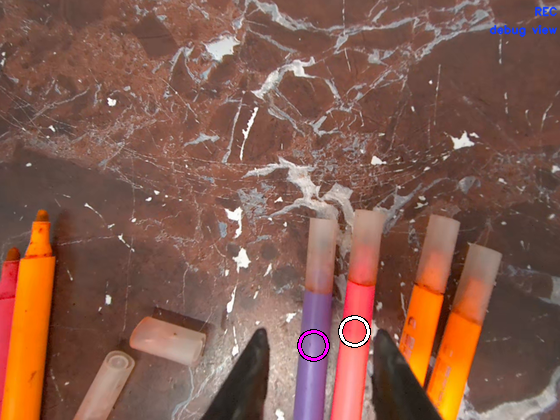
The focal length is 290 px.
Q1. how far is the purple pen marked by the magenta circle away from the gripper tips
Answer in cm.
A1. 6.2

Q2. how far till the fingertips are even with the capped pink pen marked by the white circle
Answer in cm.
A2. 3.6

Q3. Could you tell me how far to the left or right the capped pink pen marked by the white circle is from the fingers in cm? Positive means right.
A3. +2.1

